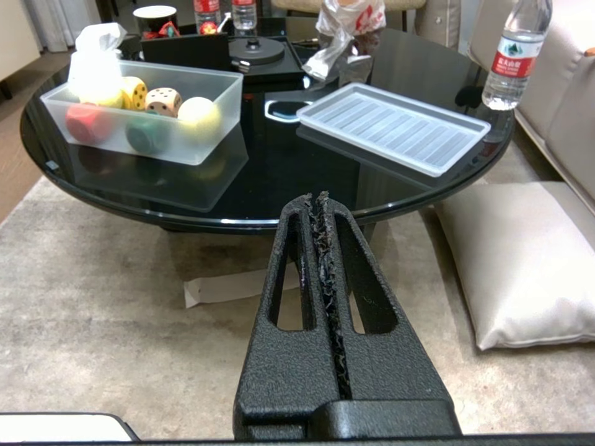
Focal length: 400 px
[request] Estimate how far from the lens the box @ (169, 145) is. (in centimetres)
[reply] 55.8 centimetres
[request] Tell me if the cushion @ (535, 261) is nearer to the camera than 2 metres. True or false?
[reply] true
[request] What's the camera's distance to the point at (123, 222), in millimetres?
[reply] 1113 millimetres
